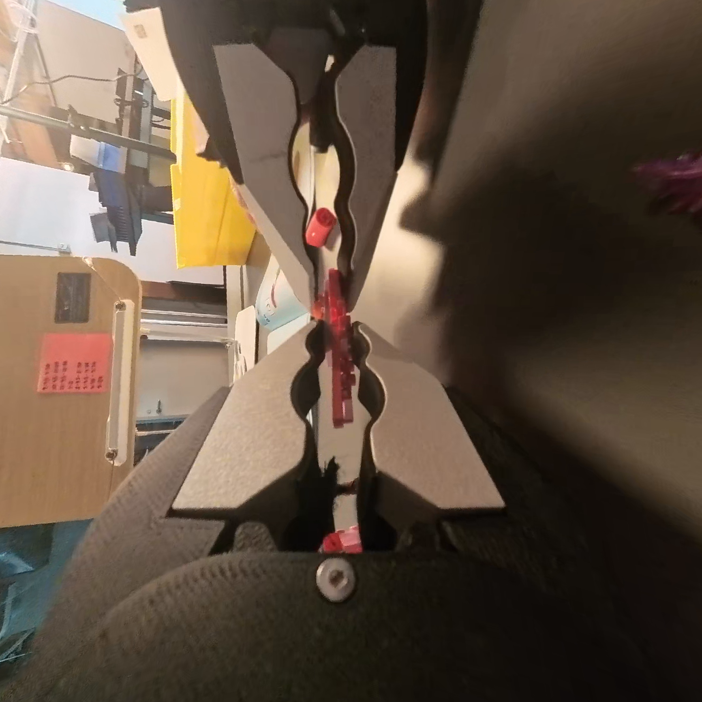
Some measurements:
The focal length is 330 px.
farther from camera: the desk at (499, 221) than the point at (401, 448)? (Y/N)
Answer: Y
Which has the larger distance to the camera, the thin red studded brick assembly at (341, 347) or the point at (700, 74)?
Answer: The thin red studded brick assembly at (341, 347)
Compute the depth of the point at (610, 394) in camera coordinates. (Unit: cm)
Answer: Approximately 8.6 centimeters
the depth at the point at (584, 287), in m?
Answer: Approximately 0.093 meters
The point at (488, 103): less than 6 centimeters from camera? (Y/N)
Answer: N
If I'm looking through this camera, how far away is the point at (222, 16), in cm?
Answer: Approximately 10.4 centimeters
